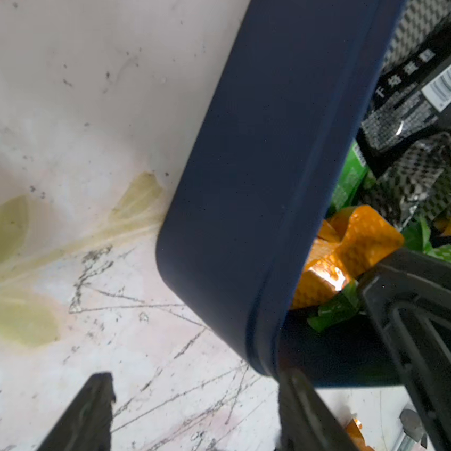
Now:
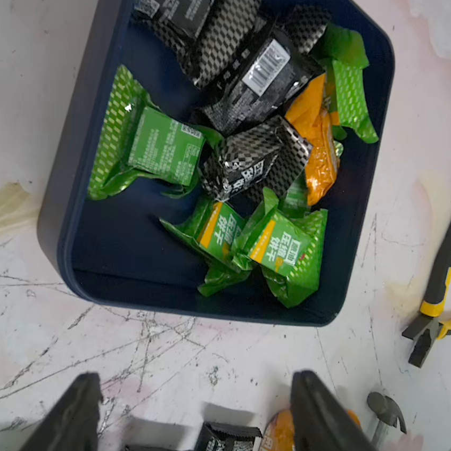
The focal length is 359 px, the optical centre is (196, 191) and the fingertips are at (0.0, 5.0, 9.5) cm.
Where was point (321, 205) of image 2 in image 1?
out of view
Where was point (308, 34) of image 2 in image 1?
out of view
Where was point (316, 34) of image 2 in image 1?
out of view
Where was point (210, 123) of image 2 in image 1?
[365, 140]
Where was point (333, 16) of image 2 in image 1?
out of view
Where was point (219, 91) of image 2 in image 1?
[379, 99]
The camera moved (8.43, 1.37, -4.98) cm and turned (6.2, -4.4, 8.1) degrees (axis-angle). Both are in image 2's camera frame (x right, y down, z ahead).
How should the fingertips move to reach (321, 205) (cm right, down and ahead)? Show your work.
Same point in image 1: out of view, so can't triangulate
Depth by eye ≈ 26.4 cm
Right of the camera = (x - centre x) * depth / focal length = (321 - 196) * 26.4 / 359 = 9.2 cm
Down from the camera = (y - centre y) * depth / focal length = (205 - 191) * 26.4 / 359 = 1.0 cm
From the fingertips = (right, down, depth) - fingertips = (9.2, 1.0, 26.4) - (0.0, 5.0, 9.5) = (9.2, -4.0, 16.9) cm
If I closed now, would that point be between the fingertips? no
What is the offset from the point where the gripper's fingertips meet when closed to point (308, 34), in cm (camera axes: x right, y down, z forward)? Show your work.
Same point in image 1: out of view, so can't triangulate
Depth by eye ≈ 22.3 cm
Right of the camera ≈ 7.0 cm
Down from the camera ≈ -9.1 cm
From the fingertips = (right, down, depth) - fingertips = (7.0, -9.1, 22.3) - (0.0, 5.0, 9.5) = (7.0, -14.1, 12.8) cm
If I closed now, would that point be between the fingertips? no
